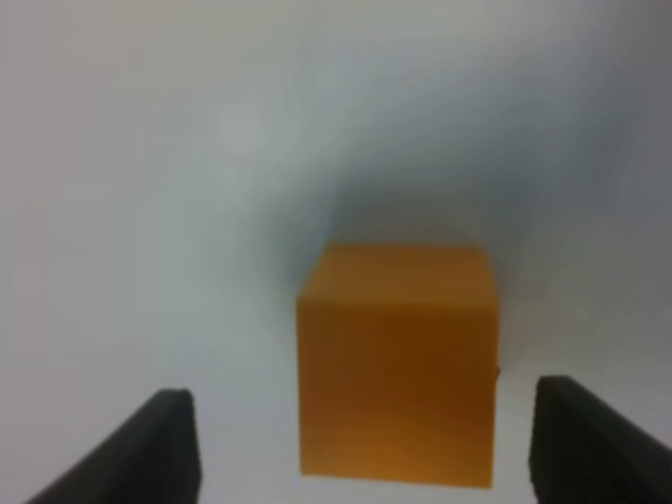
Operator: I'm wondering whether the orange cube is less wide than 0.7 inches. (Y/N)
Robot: N
